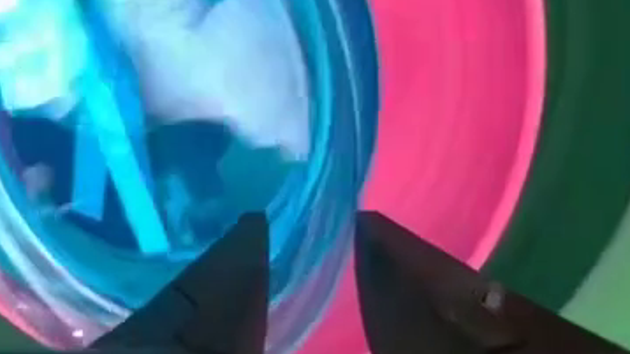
Prompt: fingers to the solid hot pink plate at <461, 80> how far
Response: 2.1in

Prompt: Tell me the horizontal and vertical moves to align the end effector with the translucent cyan plate at <111, 62>.
Response: 2.1in to the left and 0.7in up

Prompt: Camera-to-translucent cyan plate at <111, 62> range?
Response: 6.4in

